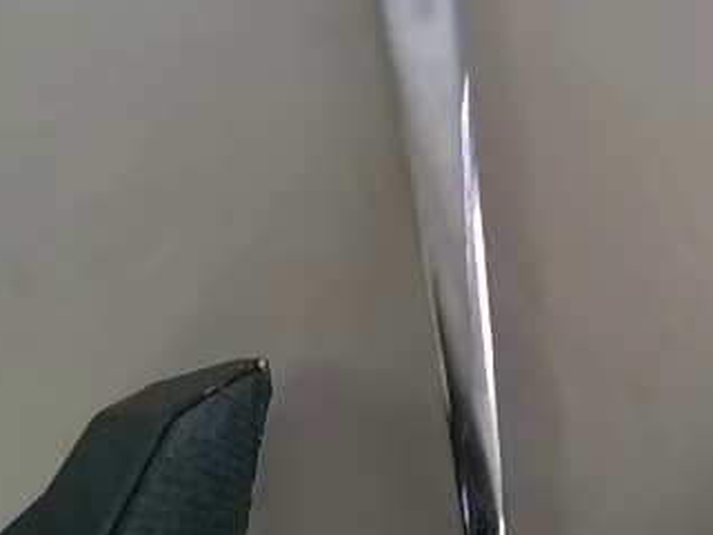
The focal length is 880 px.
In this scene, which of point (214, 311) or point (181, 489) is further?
point (214, 311)

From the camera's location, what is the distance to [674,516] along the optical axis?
0.304 ft

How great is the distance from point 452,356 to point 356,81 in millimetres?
35

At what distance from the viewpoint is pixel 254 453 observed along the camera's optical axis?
90 mm

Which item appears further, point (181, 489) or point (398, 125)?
point (398, 125)

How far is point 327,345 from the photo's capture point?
102 millimetres

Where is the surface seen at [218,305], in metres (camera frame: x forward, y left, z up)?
(0.107, 0.016, -0.005)

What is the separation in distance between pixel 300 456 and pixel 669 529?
42 mm

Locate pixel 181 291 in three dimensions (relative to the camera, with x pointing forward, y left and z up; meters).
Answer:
(0.108, 0.020, -0.003)

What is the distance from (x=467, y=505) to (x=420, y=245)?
0.099 ft

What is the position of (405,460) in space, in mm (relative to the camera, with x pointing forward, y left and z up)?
(98, -6, -22)

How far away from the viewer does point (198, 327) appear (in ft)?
0.35

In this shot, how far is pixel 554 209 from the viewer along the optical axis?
10.2cm

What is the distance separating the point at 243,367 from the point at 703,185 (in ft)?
0.19

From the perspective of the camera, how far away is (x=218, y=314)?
0.349ft

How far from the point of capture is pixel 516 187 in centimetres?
10.3

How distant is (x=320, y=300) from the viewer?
104mm

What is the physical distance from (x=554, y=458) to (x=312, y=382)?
1.14 inches

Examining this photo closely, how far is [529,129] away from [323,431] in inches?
1.69

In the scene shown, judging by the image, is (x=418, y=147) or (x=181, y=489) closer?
(x=181, y=489)

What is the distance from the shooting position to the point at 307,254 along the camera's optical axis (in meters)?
0.10
